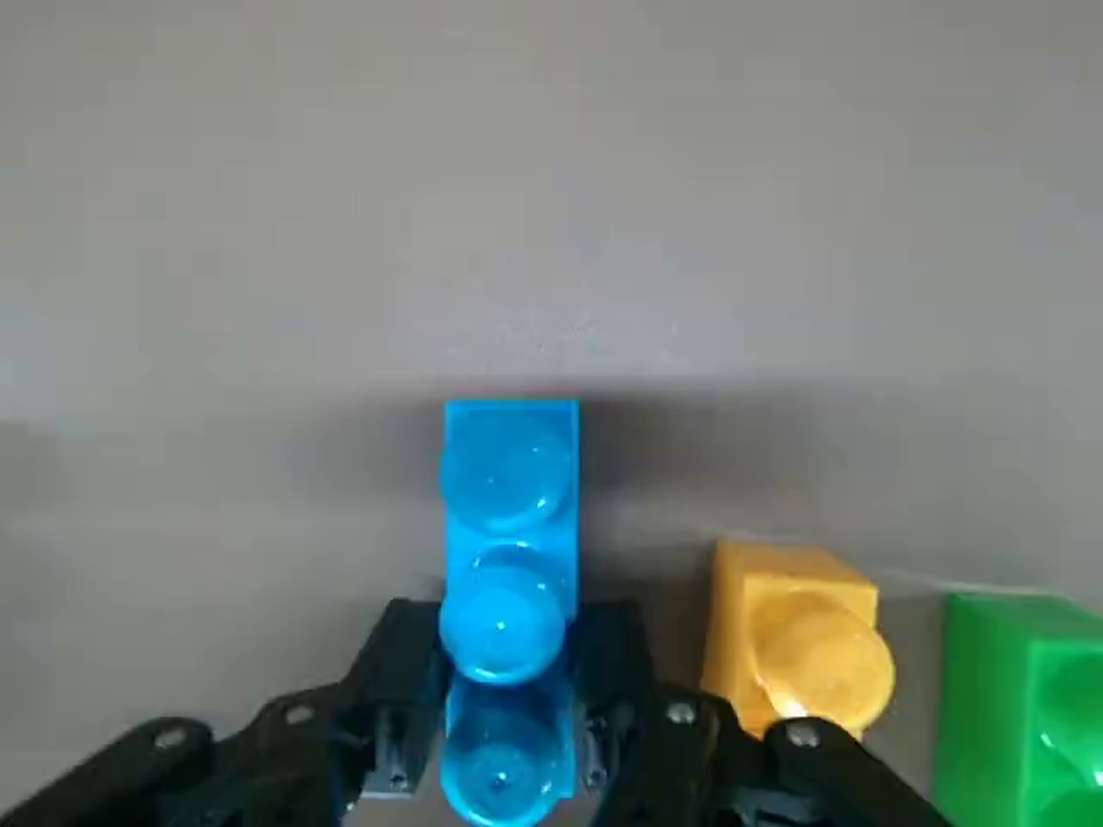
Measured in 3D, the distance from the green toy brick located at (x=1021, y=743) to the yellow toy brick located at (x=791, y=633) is 7 centimetres.
